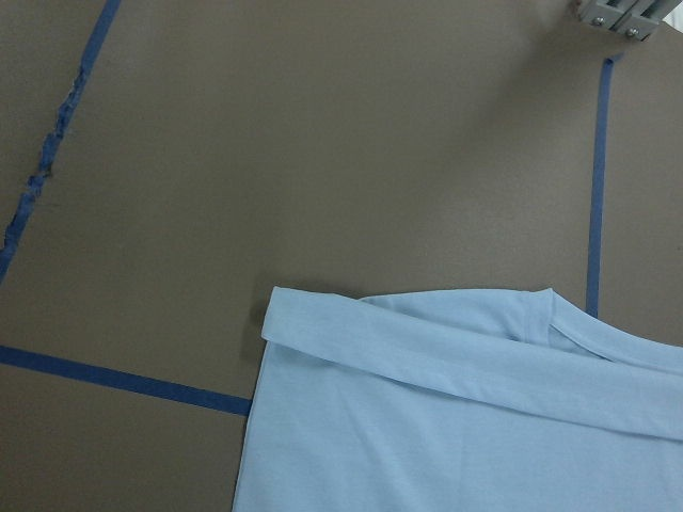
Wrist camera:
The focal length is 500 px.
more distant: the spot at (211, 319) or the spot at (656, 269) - The spot at (656, 269)
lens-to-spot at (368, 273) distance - 34.6 centimetres
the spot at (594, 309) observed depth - 36.7 centimetres
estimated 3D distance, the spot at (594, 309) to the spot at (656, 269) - 6.7 centimetres
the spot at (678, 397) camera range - 35.6 centimetres
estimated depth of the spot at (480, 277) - 35.8 centimetres
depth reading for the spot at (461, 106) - 39.4 centimetres
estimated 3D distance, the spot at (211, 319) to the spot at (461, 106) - 25.2 centimetres
